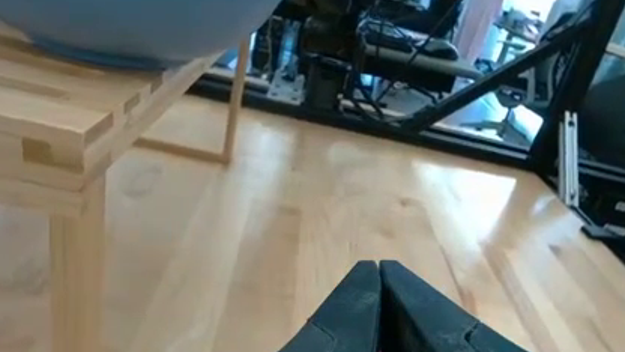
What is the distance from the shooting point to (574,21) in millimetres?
674

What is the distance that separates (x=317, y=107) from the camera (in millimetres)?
739

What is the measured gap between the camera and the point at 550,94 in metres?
0.717

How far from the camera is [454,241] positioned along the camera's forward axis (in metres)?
0.483

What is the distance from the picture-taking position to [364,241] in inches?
17.54

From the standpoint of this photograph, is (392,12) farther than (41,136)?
Yes

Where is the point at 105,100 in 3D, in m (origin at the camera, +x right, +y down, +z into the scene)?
(-0.064, -0.023, 0.155)

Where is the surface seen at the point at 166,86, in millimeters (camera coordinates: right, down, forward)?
(-59, -36, 202)

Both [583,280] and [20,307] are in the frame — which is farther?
[583,280]

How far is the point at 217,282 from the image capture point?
348 mm

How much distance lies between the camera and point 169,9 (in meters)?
0.164

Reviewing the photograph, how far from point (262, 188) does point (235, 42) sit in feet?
0.998

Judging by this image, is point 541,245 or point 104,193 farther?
point 541,245

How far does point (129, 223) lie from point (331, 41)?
1.393 feet

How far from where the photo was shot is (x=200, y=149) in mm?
532

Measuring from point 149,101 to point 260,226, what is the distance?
0.845 ft

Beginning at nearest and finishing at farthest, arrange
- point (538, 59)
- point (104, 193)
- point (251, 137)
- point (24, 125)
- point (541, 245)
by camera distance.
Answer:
point (24, 125) < point (104, 193) < point (541, 245) < point (251, 137) < point (538, 59)

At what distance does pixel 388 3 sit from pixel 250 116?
0.249 metres

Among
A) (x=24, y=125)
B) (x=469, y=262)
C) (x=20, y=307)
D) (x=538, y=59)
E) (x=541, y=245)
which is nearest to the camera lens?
(x=24, y=125)

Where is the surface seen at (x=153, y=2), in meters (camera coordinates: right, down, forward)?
(-0.050, -0.055, 0.160)

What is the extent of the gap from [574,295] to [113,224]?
1.343 ft

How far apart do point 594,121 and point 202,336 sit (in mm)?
1342

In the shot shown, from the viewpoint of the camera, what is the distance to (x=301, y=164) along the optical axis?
0.573 m
